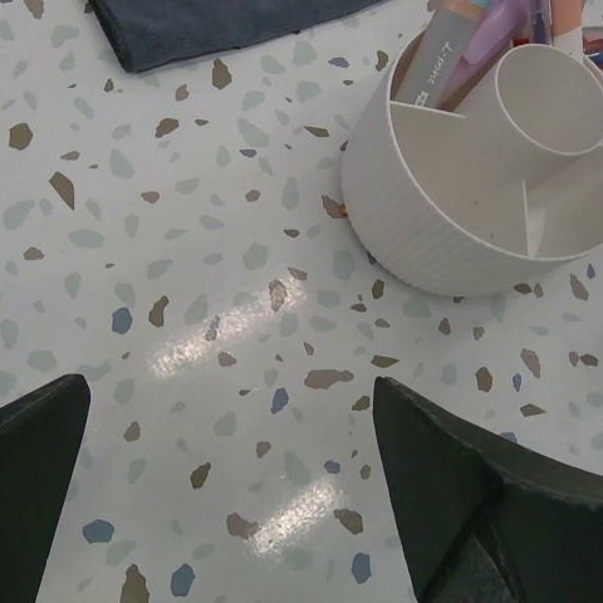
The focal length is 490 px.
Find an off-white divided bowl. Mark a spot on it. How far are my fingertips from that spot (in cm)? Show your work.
Where the fingertips would meet: at (228, 386), depth ≈ 14.8 cm
Off-white divided bowl: at (436, 214), depth ≈ 23.3 cm
Ahead = object depth − fingertip depth = 23.3 − 14.8 = 8.5 cm
Right of the fingertips ≈ 9.5 cm
Down from the fingertips ≈ -6.8 cm
Distance = √(ahead² + right² + down²) = √(8.5² + 9.5² + (-6.8)²) = 14.4 cm
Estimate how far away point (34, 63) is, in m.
0.32
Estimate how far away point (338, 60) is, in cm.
36.2
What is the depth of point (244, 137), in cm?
33.1
